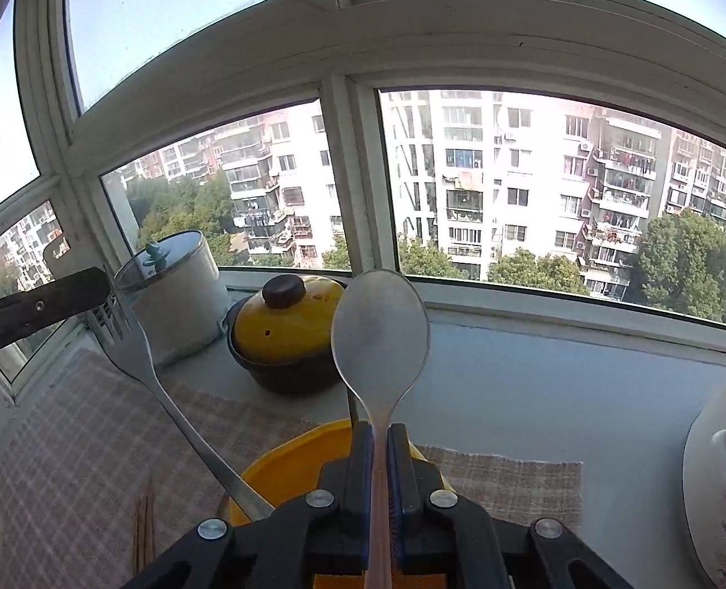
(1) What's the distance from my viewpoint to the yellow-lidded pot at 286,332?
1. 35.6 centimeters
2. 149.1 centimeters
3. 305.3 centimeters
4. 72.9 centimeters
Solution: 1.
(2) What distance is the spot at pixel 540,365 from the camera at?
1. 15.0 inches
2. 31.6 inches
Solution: 1.
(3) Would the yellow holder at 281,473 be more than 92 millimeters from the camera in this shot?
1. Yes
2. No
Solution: 1.
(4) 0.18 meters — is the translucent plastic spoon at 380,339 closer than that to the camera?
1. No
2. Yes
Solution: 2.
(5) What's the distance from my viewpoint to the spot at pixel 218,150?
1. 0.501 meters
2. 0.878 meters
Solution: 1.
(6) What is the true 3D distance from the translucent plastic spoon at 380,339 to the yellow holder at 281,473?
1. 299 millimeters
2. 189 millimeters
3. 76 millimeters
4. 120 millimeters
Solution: 4.
